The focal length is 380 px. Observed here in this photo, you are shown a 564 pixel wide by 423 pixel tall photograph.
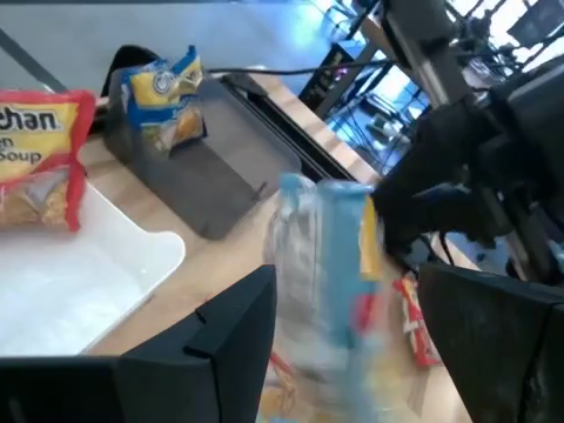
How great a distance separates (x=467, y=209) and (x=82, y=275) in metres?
0.303

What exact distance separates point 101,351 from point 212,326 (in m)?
0.288

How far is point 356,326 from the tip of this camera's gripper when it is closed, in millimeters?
41

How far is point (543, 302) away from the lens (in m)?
0.059

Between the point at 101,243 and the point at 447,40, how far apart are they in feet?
1.022

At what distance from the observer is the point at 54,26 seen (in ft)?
5.848

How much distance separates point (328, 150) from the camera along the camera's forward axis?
68.3 centimetres

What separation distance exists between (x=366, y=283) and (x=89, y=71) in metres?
1.915

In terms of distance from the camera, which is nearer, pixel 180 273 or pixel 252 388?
pixel 252 388

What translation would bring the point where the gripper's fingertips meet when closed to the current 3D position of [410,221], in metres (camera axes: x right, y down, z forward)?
(0.045, -0.015, 0.076)

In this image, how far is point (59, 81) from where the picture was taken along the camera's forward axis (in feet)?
5.218

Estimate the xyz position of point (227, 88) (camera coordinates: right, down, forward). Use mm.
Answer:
(-85, -193, 608)

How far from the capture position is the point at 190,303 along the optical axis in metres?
0.375

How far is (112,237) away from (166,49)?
82.41 inches

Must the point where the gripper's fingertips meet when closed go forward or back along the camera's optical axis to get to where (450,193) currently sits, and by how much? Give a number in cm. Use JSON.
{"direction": "forward", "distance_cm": 6.1}

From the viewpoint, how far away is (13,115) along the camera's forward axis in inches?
10.53

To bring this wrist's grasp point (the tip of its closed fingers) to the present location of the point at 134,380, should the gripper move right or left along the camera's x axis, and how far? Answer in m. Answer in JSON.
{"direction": "left", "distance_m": 0.033}

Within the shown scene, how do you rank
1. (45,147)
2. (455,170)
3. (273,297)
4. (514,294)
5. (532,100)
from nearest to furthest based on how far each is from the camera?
(514,294), (273,297), (532,100), (455,170), (45,147)

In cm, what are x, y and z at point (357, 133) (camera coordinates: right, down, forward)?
(49.0, -50.1, 241.6)

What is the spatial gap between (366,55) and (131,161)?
1.552 meters

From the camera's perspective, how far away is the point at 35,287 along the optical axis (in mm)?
304

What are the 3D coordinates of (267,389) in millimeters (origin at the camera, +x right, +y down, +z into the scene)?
(-11, 143, 306)

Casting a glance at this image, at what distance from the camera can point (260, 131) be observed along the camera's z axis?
1.862 feet

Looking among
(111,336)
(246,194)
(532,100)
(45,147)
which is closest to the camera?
(532,100)

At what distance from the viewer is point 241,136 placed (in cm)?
55.1

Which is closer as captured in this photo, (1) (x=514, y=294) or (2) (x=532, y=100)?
(1) (x=514, y=294)

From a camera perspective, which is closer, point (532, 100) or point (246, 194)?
point (532, 100)
